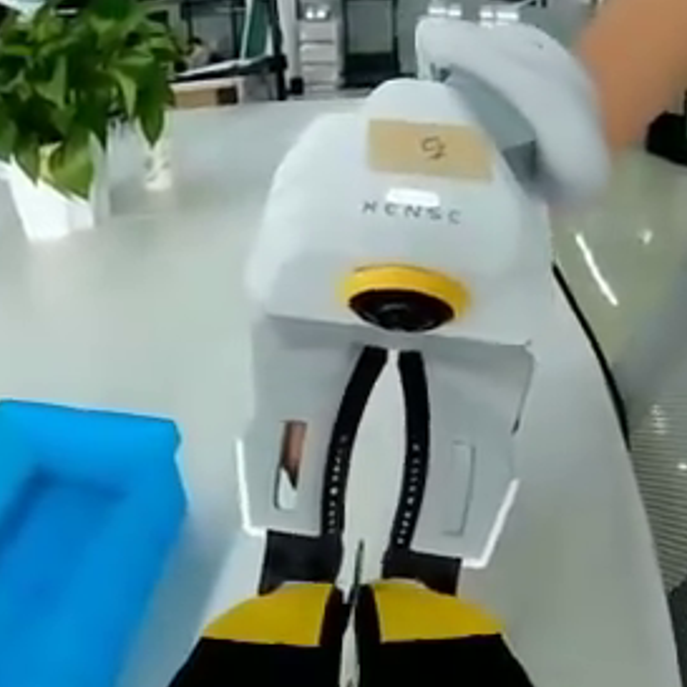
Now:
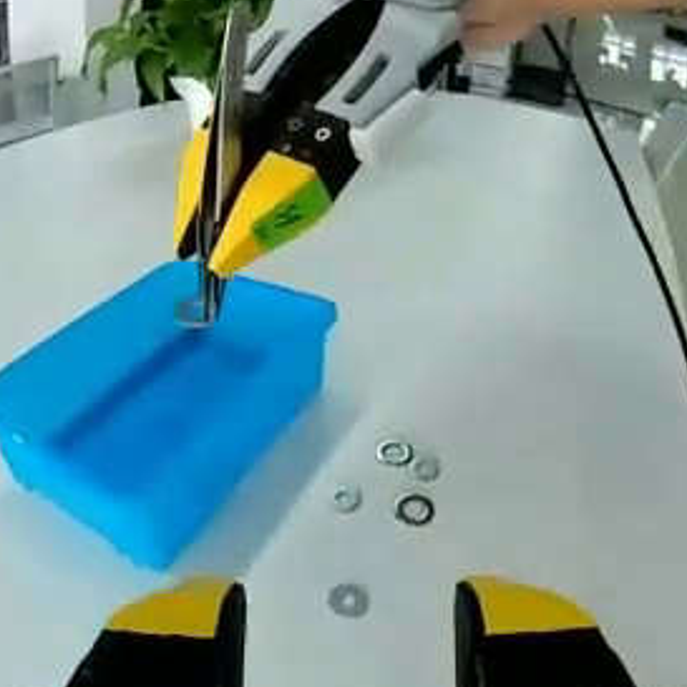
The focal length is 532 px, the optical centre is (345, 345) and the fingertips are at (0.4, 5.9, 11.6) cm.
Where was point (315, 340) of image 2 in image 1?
[166, 466]
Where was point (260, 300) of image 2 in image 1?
[97, 432]
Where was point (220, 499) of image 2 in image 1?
[110, 676]
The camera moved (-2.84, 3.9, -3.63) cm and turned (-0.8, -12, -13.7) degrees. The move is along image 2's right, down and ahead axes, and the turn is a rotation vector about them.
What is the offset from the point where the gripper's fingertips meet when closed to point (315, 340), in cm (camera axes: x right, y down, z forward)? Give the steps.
In image 1: (166, 466)
Lens distortion: small
Corrected for the turn = (166, 466) rotated by (0.8, 12, 13.7) degrees = (262, 422)
Parallax in y = 422 - 340 = 82 px
Pixels from centre = 422 - 345 = 77 px
Depth = (focal length · move down - pixels from centre · move ahead) / parallax = (532 · 3.9 - 77 · (-3.63)) / 82 = (2074.8 - (-279.51)) / 82 = 2354.31 / 82 = 28.7 cm
Right of the camera = (x - centre x) · depth / focal length = (315 - 345) · 28.7 / 532 = -1.6 cm
Down from the camera = (y - centre y) · depth / focal length = (340 - 345) · 28.7 / 532 = -0.3 cm
From the fingertips = (right, down, depth) - fingertips = (-1.6, -0.3, 28.7) - (0.4, 5.9, 11.6) = (-2.0, -6.2, 17.1) cm
Between the fingers? no
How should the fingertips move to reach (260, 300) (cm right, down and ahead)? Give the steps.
In image 1: (97, 432)
Lens distortion: large, but it mostly cancels out here
Corrected for the turn = (97, 432) rotated by (0.8, 12, 13.7) degrees = (210, 374)
Parallax in y = 374 - 300 = 74 px
Pixels from centre = 374 - 345 = 29 px
Depth = (focal length · move down - pixels from centre · move ahead) / parallax = (532 · 3.9 - 29 · (-3.63)) / 74 = (2074.8 - (-105.27)) / 74 = 2180.07 / 74 = 29.5 cm
Right of the camera = (x - centre x) · depth / focal length = (260 - 345) · 29.5 / 532 = -4.7 cm
Down from the camera = (y - centre y) · depth / focal length = (300 - 345) · 29.5 / 532 = -2.5 cm
From the fingertips = (right, down, depth) - fingertips = (-4.7, -2.5, 29.5) - (0.4, 5.9, 11.6) = (-5.1, -8.4, 17.9) cm
Between the fingers? no
